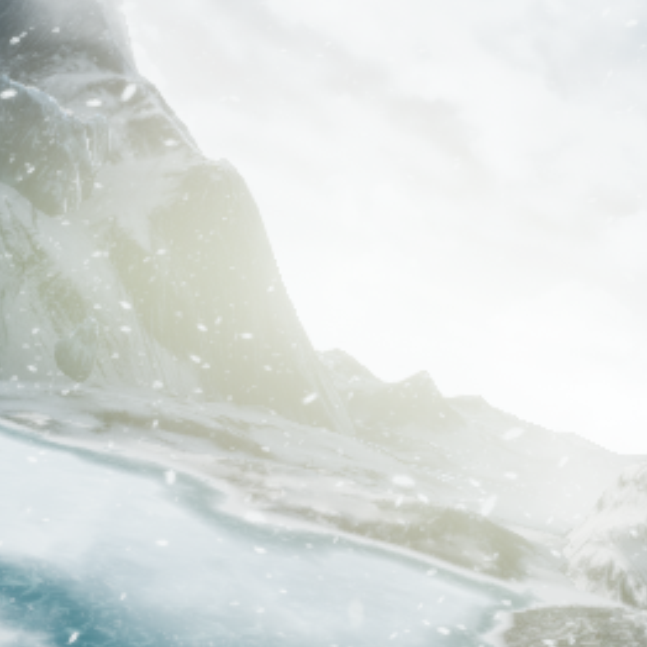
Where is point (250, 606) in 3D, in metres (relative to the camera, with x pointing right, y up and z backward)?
(-0.86, -3.71, -10.85)

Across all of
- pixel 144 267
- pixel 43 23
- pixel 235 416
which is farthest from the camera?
pixel 43 23

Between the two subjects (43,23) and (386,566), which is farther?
(43,23)

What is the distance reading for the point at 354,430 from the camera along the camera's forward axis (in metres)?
39.4

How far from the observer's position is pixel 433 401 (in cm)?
4648

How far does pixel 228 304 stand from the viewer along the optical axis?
34.5 m

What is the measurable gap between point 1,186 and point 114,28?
2047 centimetres

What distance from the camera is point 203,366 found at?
31932 mm

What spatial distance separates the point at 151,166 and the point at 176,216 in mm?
4775

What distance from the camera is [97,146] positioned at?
122 ft

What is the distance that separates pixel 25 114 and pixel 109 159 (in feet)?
18.6

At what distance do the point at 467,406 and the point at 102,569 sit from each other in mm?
68836

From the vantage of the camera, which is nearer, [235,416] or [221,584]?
[221,584]

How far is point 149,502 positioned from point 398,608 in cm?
531

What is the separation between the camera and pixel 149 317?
31.3 m

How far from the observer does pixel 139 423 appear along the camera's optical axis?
21243mm

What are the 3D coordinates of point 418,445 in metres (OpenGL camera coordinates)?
(4.62, -5.68, -36.73)

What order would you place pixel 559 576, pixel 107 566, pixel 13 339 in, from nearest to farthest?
pixel 107 566 < pixel 559 576 < pixel 13 339

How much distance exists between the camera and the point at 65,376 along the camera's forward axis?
26.4m

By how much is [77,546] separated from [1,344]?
15392 millimetres

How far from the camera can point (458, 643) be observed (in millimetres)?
10928

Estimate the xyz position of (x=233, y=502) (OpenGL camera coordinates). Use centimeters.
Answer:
(-161, -346, -1600)

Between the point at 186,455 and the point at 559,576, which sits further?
the point at 186,455
